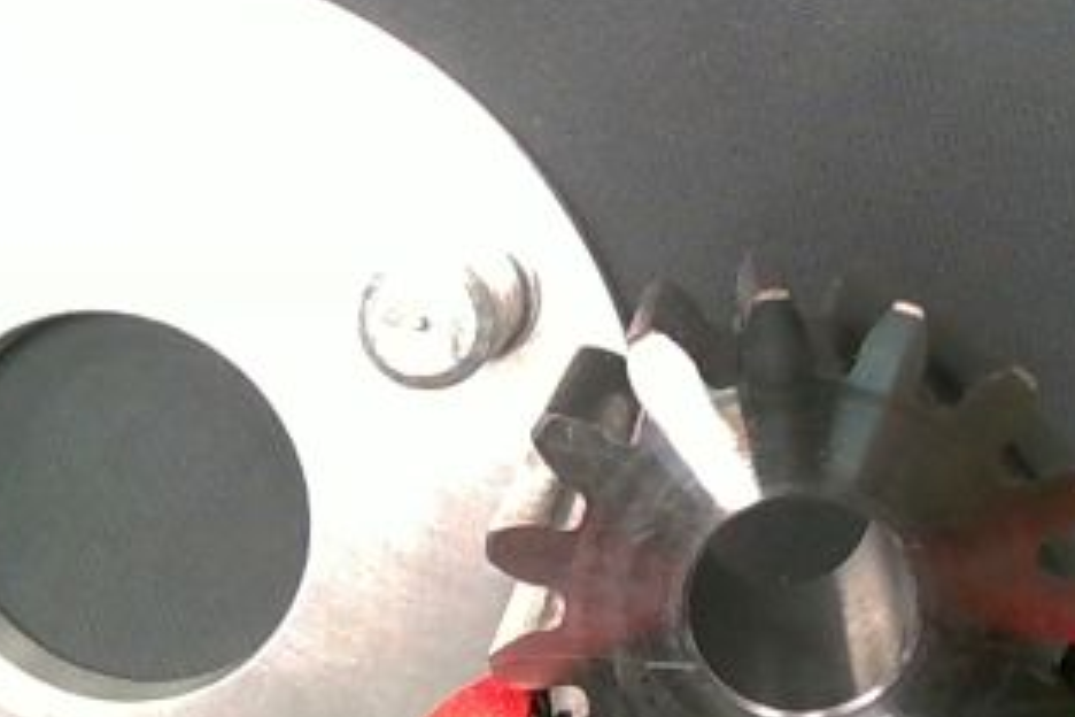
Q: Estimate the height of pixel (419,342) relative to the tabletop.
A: around 3.2 centimetres
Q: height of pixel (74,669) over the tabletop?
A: around 0.0 centimetres
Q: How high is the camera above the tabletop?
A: around 16.6 centimetres
